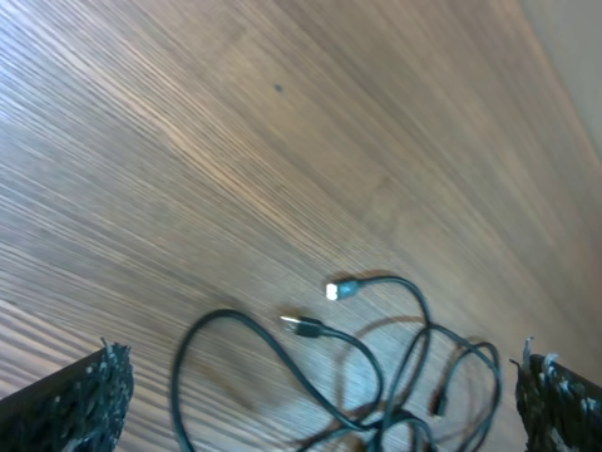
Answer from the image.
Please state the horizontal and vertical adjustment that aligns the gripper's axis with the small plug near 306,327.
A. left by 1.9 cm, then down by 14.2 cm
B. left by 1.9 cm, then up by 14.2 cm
A

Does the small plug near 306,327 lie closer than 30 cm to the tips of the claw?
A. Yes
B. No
A

